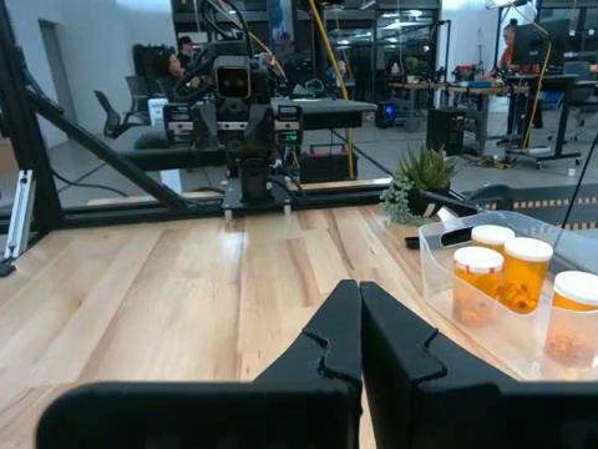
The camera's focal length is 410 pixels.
Depth ordering question: pixel (328, 282) in front of pixel (101, 368) relative to the camera?
a. No
b. Yes
a
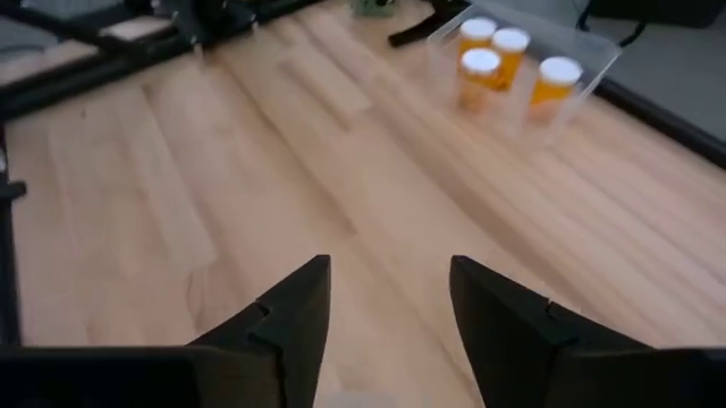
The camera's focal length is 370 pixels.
Depth ordering question: pixel (474, 320) in front of pixel (334, 316) relative to the camera?
a. No
b. Yes
b
